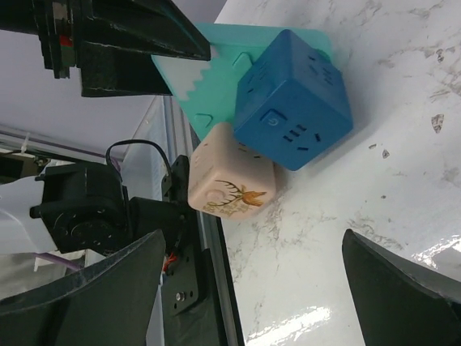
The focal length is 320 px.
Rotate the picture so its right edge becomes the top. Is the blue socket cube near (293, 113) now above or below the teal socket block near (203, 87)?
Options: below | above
above

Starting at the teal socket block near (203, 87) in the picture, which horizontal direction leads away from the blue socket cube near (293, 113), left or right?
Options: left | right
left

